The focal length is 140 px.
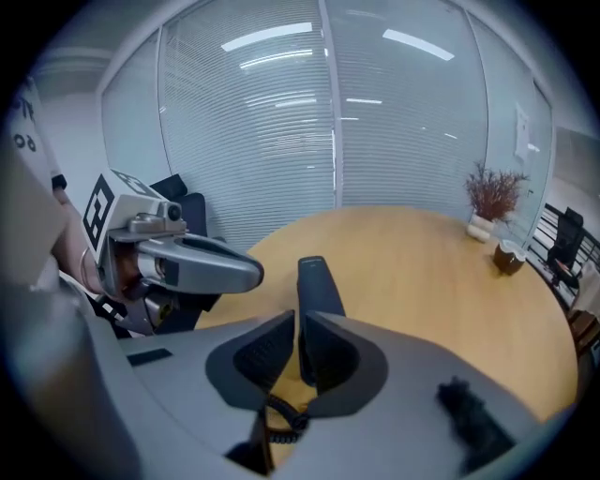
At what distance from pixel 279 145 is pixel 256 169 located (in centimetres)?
17.4

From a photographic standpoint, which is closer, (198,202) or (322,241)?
(322,241)

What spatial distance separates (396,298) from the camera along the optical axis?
208mm

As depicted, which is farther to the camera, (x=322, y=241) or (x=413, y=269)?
(x=322, y=241)

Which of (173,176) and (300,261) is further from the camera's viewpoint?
(173,176)

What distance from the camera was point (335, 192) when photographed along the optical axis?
0.729m

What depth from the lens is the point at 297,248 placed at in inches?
14.53

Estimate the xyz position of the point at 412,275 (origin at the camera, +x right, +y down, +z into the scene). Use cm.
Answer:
(23.0, 7.3, 24.5)

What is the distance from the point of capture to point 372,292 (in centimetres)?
22.9

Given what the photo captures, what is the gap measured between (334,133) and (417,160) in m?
0.489

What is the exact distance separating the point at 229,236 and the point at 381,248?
35.57 inches

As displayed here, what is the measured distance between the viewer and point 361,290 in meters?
0.237

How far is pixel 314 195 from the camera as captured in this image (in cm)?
74.7

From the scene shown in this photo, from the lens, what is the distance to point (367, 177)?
673mm

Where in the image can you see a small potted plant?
(489, 202)

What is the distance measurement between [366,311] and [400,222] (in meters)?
0.406

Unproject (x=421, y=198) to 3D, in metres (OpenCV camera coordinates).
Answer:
(0.726, -0.251, 0.684)

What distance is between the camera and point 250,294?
0.250 m
